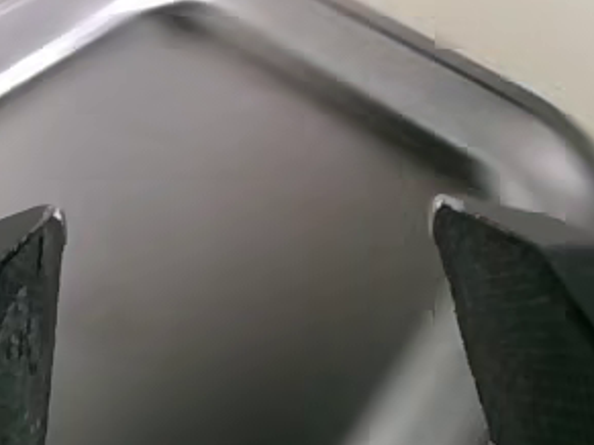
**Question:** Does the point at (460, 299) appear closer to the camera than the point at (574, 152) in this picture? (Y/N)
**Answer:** Y

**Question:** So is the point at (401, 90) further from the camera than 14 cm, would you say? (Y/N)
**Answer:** Y

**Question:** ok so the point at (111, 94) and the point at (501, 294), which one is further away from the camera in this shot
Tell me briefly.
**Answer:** The point at (111, 94) is further.

